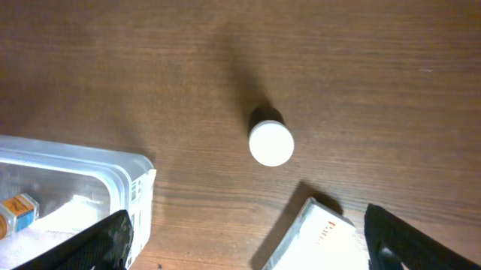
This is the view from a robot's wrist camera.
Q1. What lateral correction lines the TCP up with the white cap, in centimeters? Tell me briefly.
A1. Looks like 2.3 centimetres right.

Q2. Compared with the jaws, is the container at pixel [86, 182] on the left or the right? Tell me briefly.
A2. My answer: left.

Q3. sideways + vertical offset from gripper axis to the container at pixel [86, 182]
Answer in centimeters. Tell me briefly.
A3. You'd move 18.9 centimetres left and 10.7 centimetres down.

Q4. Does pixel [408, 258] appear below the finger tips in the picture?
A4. Yes.

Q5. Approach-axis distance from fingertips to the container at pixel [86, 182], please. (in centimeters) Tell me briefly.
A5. I'd say 17.3 centimetres.

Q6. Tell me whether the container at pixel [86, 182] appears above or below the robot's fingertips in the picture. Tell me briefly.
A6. The container at pixel [86, 182] appears above the robot's fingertips in the picture.

